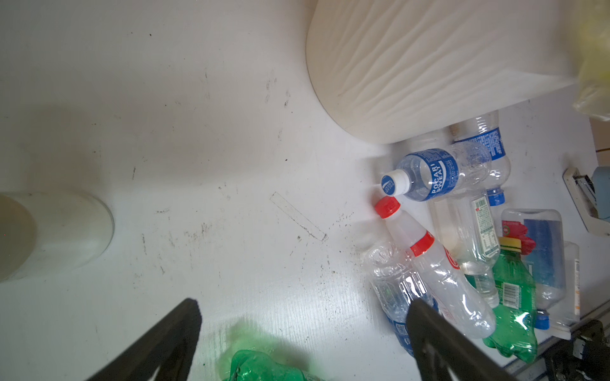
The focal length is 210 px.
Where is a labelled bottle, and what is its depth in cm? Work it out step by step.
Pixel: (430, 172)
Edges: (429, 149), (443, 194)
Span in the image = √((443 - 429)² + (194 - 149)²) = 47 px
Actual span ≈ 5.7 cm
Depth = focal length × actual span / span in the image = 210 × 5.7 / 47 = 25.5 cm
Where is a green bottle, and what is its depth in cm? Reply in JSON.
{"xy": [513, 337], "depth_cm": 30.3}
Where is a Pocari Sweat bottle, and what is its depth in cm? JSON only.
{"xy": [479, 129], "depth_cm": 31.7}
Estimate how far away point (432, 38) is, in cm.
14.3
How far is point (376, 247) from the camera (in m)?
0.29
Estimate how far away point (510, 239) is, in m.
0.34
